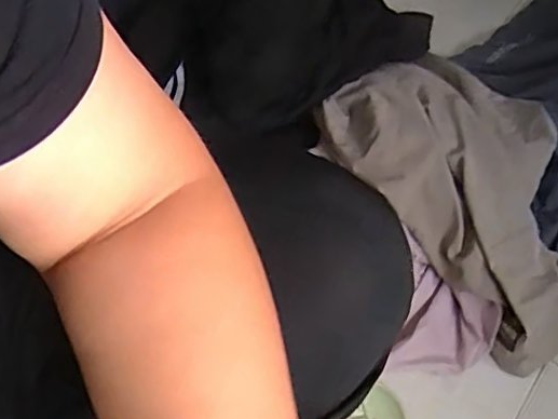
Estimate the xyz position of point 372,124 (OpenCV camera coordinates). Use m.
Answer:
(0.120, -0.109, 0.849)

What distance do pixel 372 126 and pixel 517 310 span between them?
0.284 meters

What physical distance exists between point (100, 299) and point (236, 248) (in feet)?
0.202

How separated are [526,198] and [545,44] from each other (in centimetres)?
34.5

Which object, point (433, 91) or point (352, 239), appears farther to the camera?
point (433, 91)

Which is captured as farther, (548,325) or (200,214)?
(548,325)

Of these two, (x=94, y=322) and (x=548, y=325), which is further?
(x=548, y=325)

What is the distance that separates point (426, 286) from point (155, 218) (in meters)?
0.643

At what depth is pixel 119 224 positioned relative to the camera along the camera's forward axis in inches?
10.39

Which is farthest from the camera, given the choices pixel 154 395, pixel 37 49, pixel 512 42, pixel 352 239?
pixel 512 42

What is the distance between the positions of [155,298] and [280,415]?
0.067 meters

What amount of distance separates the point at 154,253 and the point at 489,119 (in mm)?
733

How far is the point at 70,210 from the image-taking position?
25.1 centimetres

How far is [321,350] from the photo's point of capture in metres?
0.352

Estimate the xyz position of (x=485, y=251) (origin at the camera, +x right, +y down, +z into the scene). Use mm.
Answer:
(250, 51, 807)

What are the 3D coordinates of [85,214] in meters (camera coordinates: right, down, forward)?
(-0.076, 0.002, 0.255)

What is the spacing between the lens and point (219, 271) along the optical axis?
270 millimetres

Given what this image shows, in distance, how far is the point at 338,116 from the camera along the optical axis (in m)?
0.914

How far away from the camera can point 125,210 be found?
265mm

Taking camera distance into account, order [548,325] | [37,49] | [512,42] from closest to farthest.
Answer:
1. [37,49]
2. [548,325]
3. [512,42]

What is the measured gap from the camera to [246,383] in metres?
0.254

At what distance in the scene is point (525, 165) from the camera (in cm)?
83.3

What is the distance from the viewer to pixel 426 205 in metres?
0.855
